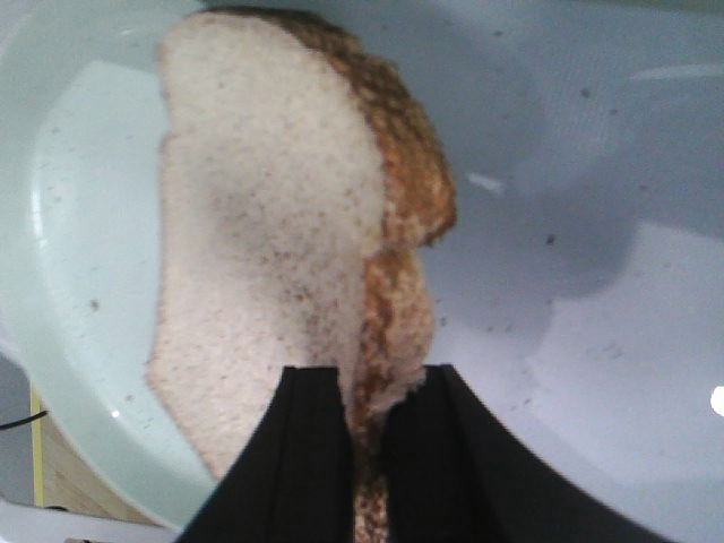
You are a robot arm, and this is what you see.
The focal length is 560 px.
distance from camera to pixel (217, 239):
6.1 in
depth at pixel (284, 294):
5.4 in
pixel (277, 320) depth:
5.6 in
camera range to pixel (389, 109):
3.9 in
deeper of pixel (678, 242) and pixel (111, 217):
pixel (111, 217)
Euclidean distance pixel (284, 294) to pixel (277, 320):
0.4 in
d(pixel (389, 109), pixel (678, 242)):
2.8 in
